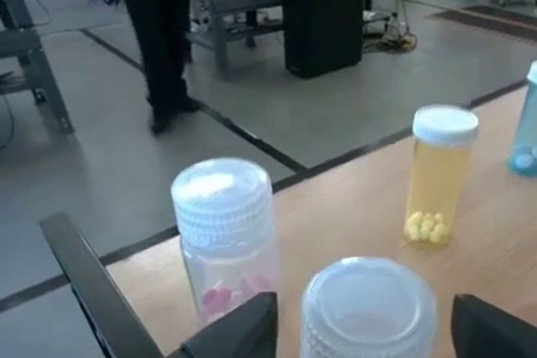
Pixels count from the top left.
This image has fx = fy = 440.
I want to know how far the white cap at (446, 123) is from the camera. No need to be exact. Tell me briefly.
The white cap at (446, 123) sits 7 inches from the camera.
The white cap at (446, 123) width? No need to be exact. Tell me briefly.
The width of the white cap at (446, 123) is 1 inch.
